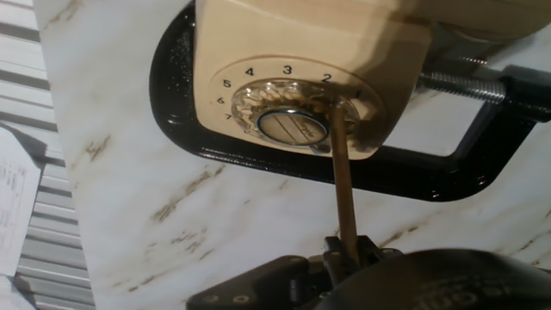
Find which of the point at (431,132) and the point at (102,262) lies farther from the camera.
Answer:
The point at (102,262).
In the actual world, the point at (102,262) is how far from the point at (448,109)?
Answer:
0.432m.
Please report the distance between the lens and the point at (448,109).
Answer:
0.312m.
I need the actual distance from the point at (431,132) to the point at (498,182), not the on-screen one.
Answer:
0.088m.
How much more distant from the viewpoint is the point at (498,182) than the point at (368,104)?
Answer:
0.138m.
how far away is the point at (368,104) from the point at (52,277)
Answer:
0.508m.
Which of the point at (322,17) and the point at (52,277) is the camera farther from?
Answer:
The point at (52,277).
